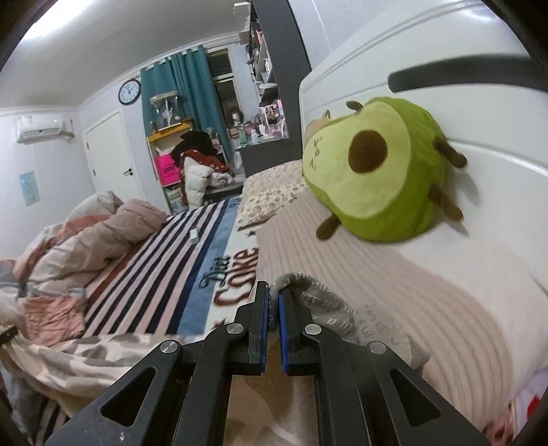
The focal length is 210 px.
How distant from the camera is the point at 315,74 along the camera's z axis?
784 millimetres

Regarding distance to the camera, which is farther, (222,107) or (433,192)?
(222,107)

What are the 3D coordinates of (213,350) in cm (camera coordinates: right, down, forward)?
(-1.9, 4.0, 6.2)

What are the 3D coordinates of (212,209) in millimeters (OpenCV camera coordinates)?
(-311, -132, 1139)

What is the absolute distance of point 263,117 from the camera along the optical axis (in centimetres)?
198.1

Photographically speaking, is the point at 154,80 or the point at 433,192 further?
the point at 154,80

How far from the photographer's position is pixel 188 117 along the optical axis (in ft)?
7.82

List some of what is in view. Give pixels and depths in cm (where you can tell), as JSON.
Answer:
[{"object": "avocado plush toy", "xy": [373, 172], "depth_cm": 32.1}, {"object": "headboard", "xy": [428, 69]}]

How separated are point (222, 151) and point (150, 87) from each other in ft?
5.15

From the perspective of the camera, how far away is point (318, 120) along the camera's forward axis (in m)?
0.78

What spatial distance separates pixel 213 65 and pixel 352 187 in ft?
10.37

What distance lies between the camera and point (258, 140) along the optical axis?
131.4 centimetres

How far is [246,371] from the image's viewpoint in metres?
0.06

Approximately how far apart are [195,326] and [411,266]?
0.41 metres

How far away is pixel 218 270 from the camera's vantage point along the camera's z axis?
0.56 meters

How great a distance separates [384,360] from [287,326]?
0.130 feet

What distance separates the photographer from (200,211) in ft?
3.82

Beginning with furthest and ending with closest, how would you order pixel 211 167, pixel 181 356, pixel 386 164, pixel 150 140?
pixel 150 140 → pixel 211 167 → pixel 386 164 → pixel 181 356
